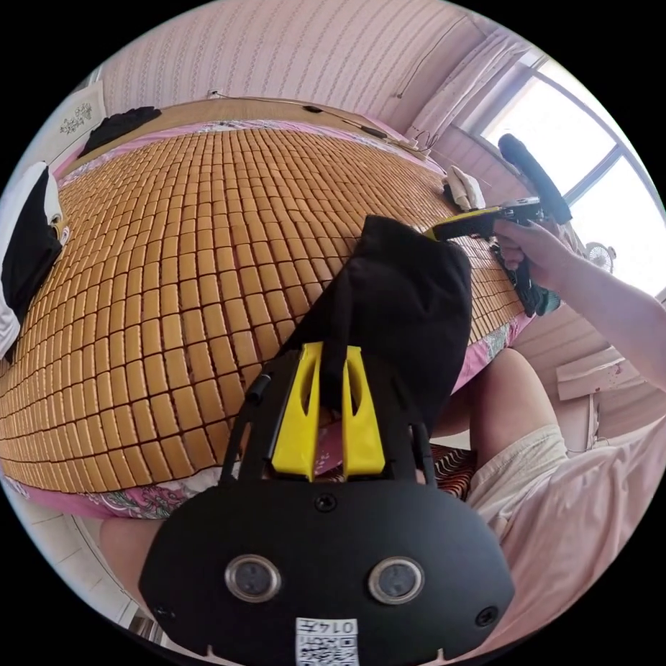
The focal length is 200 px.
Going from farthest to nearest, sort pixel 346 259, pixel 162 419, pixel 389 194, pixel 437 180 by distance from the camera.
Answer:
pixel 437 180, pixel 389 194, pixel 346 259, pixel 162 419

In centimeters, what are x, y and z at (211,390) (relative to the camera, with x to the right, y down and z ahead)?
(-11.1, 5.1, 16.0)

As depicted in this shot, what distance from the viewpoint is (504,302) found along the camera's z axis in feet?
1.439

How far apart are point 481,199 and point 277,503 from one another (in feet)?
3.295

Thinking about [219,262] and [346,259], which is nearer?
[219,262]

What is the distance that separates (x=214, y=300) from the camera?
193 mm

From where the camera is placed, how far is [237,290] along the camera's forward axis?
8.11 inches

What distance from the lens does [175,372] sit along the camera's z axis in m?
0.153

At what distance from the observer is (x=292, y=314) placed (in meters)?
0.219

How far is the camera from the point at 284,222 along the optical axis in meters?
0.271

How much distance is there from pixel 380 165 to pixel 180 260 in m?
0.655

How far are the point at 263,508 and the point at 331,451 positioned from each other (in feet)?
0.556

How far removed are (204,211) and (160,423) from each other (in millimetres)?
284

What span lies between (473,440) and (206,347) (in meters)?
0.441

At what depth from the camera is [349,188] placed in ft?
1.273

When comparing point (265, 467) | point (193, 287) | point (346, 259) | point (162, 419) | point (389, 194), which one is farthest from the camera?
point (389, 194)

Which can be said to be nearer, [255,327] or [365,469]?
[365,469]

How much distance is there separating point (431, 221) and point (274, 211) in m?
0.399

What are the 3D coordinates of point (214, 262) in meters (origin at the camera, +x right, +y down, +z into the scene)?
(-0.140, -0.086, 0.209)

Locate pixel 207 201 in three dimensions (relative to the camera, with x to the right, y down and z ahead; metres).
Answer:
(-0.197, -0.209, 0.244)

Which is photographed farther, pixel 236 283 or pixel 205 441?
pixel 236 283

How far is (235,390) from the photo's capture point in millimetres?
168

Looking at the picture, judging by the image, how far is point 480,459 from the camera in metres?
0.235
